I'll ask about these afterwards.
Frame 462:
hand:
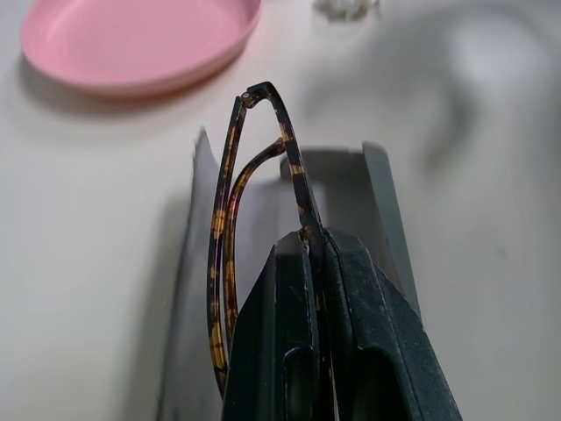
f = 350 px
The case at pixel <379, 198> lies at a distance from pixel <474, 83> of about 4.8 inches.
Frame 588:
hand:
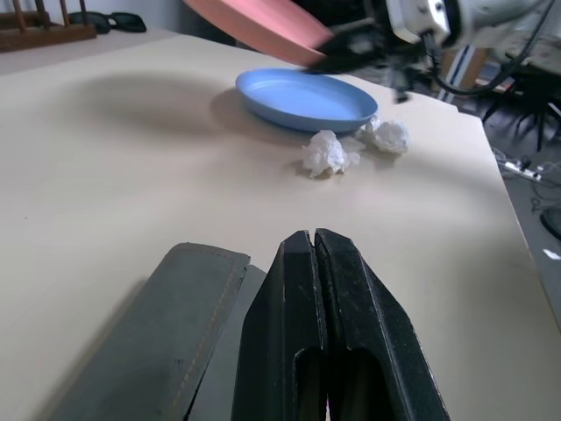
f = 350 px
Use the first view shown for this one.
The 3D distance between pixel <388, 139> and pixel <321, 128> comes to 1.7 inches.
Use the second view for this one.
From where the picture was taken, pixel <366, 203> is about 12.5 inches away.
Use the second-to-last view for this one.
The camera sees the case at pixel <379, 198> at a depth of 7.7 inches.
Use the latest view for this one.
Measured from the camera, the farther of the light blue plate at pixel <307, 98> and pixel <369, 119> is the light blue plate at pixel <307, 98>.
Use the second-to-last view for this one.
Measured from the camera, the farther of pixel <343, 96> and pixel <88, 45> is pixel <88, 45>.
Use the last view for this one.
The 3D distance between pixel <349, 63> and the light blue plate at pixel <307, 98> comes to 7.0 inches.
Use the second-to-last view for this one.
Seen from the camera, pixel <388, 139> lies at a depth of 8.6 inches.
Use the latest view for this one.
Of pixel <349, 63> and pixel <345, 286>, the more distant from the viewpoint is pixel <349, 63>.
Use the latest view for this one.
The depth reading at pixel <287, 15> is 15.3 inches.
